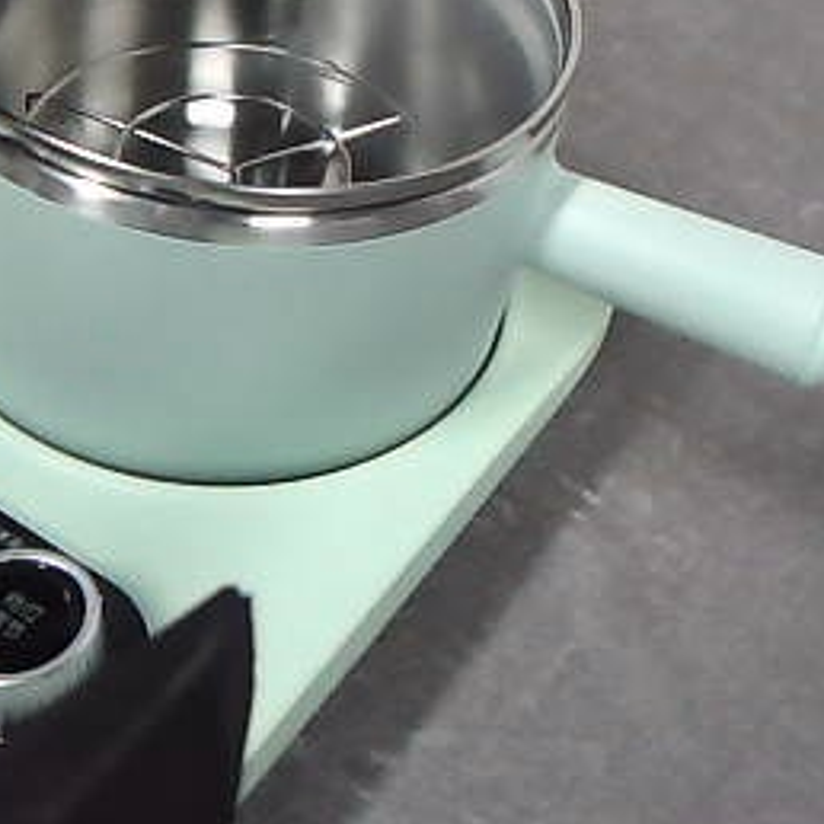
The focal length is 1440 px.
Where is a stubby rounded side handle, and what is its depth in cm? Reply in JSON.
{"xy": [768, 305], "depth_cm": 33.9}
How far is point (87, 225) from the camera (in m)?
0.288
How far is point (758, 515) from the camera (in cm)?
44.4
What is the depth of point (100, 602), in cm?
29.6
